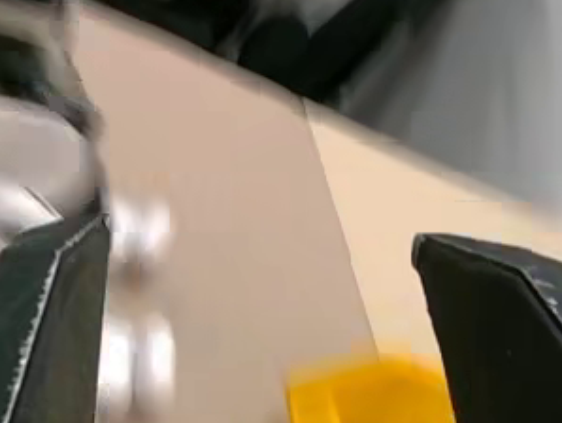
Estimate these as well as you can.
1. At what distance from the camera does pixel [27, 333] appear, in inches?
Close to 2.6 inches.
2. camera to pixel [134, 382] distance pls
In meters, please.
About 0.367 meters.
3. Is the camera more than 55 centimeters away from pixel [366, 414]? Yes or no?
No
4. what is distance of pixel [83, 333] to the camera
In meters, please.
It's roughly 0.080 meters from the lens.
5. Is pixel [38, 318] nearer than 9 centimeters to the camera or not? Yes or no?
Yes
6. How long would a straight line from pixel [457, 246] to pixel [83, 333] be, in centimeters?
I get 4.5 centimeters.
